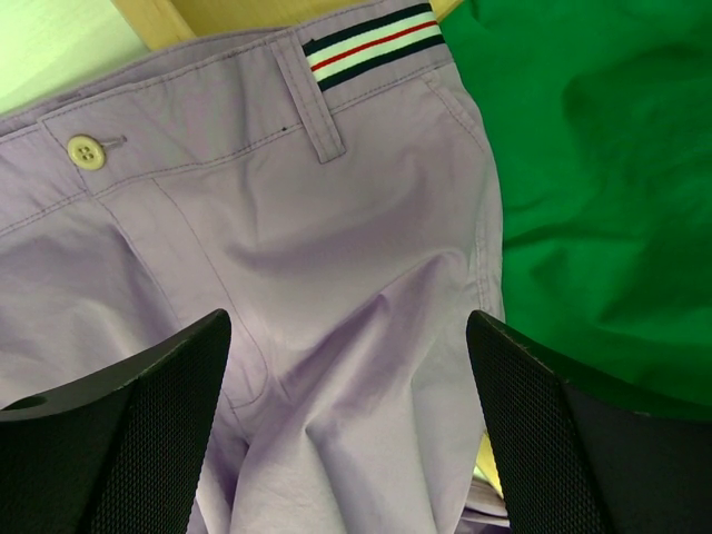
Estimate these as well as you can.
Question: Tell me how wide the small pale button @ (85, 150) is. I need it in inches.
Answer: around 0.6 in

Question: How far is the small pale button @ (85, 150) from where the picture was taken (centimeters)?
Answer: around 18.5 cm

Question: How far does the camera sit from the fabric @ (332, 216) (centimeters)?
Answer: around 19.1 cm

